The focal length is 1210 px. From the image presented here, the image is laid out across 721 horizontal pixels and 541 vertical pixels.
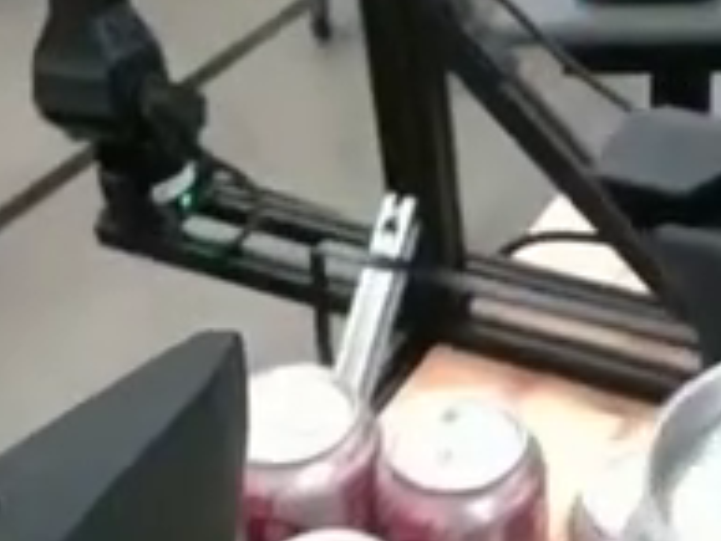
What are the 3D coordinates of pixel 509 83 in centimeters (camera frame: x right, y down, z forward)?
(8.1, -10.0, 63.3)

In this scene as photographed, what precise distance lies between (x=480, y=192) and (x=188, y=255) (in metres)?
0.21

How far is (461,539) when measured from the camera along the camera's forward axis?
1.469ft

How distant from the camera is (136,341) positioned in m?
2.16

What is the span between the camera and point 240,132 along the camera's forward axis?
2680 mm

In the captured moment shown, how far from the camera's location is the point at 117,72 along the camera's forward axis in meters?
0.79

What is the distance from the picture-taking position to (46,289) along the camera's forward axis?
2.31 meters

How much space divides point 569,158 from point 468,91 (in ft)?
0.24

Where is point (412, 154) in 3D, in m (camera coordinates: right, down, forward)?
(0.031, -0.064, 0.659)

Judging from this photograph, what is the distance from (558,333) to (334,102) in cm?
207.6

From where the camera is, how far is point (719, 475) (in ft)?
0.42

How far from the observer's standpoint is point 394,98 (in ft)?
2.10

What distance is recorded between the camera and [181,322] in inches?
85.78

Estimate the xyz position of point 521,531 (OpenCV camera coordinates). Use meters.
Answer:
(0.062, 0.098, 0.457)

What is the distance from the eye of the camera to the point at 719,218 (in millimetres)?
203
